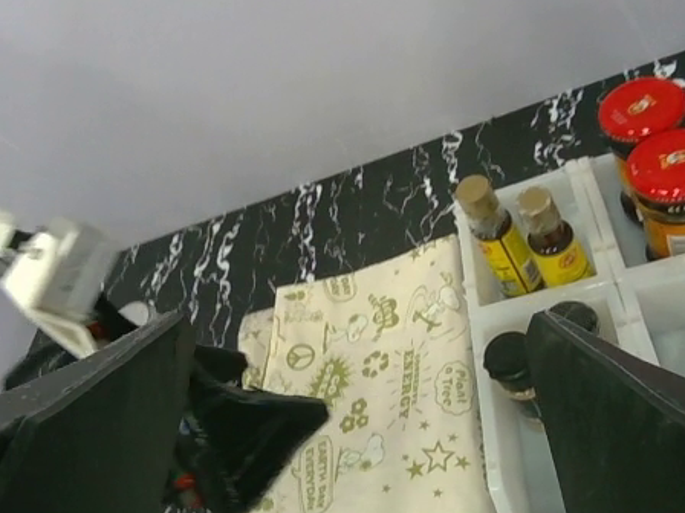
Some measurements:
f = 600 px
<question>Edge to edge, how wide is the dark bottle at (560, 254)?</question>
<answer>About 3.6 centimetres</answer>
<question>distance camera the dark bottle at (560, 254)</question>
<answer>About 47.6 centimetres</answer>
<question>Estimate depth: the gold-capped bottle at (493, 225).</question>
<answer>About 50.4 centimetres</answer>
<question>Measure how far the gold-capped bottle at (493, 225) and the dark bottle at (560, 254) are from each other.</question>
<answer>About 6.0 centimetres</answer>
